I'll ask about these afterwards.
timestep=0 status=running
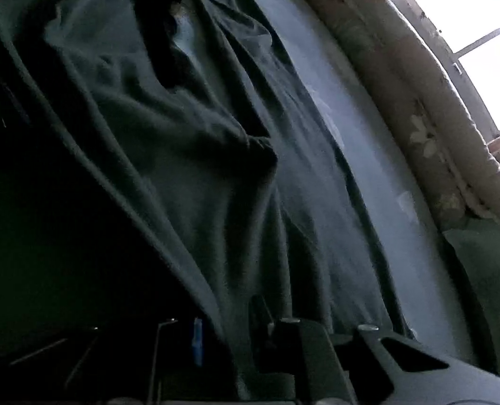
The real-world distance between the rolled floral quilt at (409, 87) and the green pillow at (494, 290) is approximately 0.577m.
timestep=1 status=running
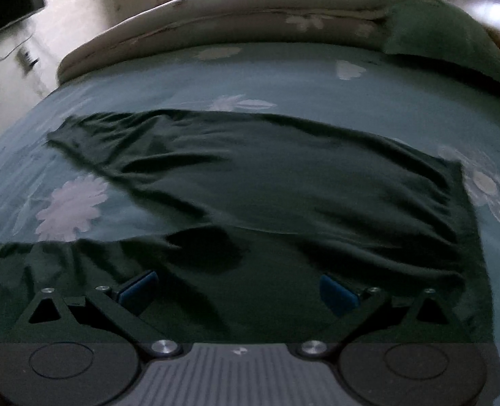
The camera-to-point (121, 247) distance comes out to 0.233m.
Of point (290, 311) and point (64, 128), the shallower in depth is point (290, 311).
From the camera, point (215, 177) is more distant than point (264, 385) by 0.241m.
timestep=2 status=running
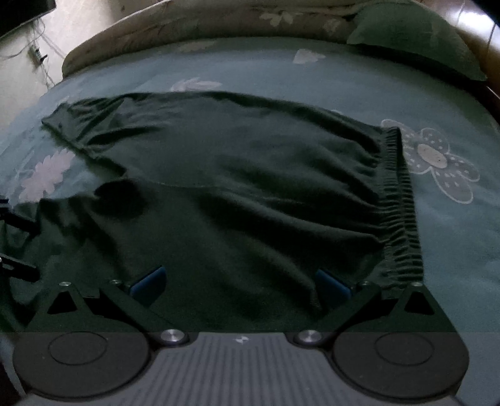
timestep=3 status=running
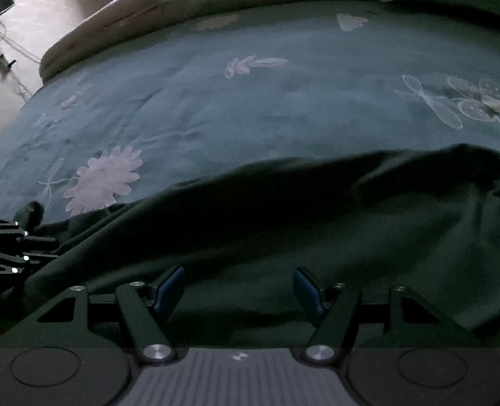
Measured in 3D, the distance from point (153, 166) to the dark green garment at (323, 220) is 0.223m.
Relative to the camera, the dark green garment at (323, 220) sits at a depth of 0.224m.
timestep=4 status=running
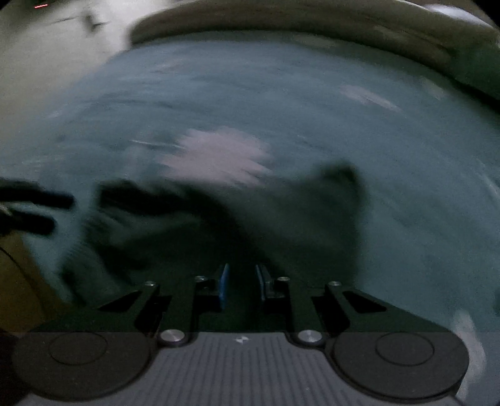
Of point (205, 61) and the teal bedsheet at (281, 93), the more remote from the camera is point (205, 61).
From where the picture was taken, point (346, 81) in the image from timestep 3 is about 0.350m away.
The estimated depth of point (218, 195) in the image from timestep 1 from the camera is 0.261m.
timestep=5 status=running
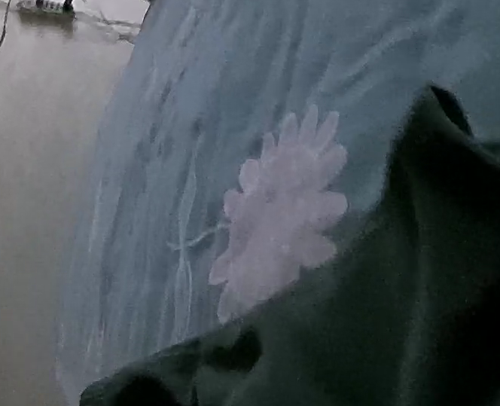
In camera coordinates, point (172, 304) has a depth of 0.433m.
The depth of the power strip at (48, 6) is 1.907m.
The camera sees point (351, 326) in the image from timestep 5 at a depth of 0.150m.
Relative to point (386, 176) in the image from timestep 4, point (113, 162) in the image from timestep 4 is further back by 0.086m.
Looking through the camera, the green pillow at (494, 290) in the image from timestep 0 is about 0.656m away.
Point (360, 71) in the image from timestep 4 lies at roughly 0.424m from the camera.
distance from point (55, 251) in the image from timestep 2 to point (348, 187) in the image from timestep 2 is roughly 0.296m
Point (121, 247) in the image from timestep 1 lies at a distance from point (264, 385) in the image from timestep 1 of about 0.235m.
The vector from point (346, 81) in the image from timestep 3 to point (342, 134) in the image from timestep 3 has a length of 0.122m.
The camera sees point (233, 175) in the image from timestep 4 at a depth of 0.280m.
